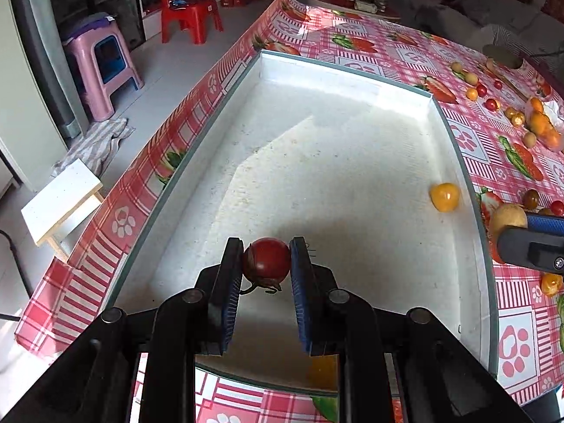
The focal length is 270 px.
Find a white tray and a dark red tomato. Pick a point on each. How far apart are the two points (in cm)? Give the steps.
White tray: pixel (329, 155), depth ≈ 22.0 cm
Dark red tomato: pixel (267, 256), depth ≈ 10.9 cm
Offset in the image plane ≈ 7.4 cm
Depth offset = 22.0 − 10.9 = 11.1 cm
Distance = √(offset in the image plane² + depth offset²) = √(7.4² + 11.1²) = 13.3 cm
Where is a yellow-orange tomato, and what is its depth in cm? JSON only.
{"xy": [445, 194], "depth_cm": 17.8}
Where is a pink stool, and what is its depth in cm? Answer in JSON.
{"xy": [98, 90], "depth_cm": 105.9}
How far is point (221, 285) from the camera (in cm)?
8.5
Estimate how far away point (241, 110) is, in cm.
25.0
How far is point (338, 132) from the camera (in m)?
0.241
